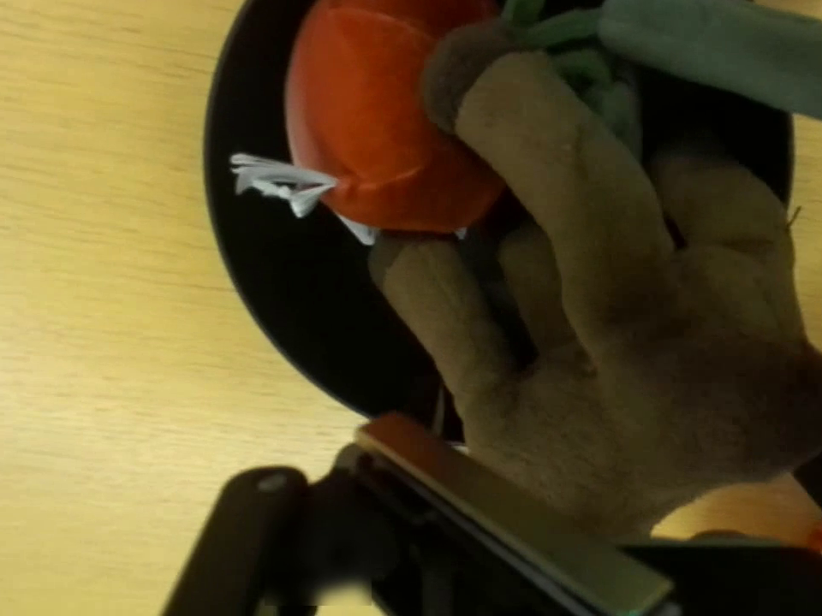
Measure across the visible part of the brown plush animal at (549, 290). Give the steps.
True size ≈ 9.5 cm
Endpoints: (432, 355), (755, 177)
Size in the image = √((755 − 432)² + (355 − 177)²) = 369 px
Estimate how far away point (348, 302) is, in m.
0.24
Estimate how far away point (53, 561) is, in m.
0.33
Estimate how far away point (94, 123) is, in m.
0.24
